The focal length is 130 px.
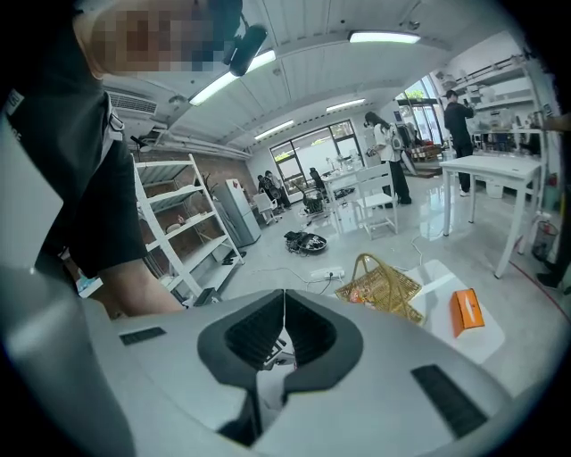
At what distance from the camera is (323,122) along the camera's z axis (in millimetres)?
3976

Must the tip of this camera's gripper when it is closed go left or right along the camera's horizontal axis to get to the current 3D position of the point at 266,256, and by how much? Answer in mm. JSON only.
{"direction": "left", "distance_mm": 344}

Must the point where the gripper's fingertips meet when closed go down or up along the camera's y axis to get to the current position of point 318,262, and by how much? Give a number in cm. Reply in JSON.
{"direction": "down", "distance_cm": 39.8}

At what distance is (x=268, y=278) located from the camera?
5.235 ft

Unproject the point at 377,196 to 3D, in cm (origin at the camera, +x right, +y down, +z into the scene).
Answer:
(115.0, -35.5, 151.7)

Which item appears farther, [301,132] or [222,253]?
[301,132]

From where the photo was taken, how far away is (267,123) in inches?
125.14

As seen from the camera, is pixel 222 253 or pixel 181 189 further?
pixel 222 253

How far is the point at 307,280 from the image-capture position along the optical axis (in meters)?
1.327

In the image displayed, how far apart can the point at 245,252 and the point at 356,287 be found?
8.279 feet

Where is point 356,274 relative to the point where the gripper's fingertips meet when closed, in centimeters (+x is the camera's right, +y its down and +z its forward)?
(64.6, 41.0, 102.6)

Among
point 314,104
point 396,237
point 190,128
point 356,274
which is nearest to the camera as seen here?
point 356,274

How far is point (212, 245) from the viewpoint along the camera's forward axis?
1.831 m

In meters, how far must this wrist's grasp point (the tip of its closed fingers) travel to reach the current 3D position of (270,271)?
1.727

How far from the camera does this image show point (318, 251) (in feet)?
5.725

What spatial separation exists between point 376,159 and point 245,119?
13.962 feet

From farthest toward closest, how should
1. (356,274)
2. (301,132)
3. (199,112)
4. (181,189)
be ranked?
(301,132) > (199,112) > (181,189) > (356,274)

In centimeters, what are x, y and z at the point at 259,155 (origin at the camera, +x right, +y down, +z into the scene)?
(-104.0, -252.7, 458.1)

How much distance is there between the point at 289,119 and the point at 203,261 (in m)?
4.215

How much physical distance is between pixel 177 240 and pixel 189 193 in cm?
76.8

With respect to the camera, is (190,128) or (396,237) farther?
(190,128)

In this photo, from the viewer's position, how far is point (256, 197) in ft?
11.808

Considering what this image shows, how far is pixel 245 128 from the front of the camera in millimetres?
3011

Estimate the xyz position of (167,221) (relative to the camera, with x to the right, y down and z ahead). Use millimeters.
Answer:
(-1804, -43, 1631)

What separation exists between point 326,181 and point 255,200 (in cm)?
210.9

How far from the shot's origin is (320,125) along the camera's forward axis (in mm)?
4024

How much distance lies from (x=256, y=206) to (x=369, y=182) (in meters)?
3.200
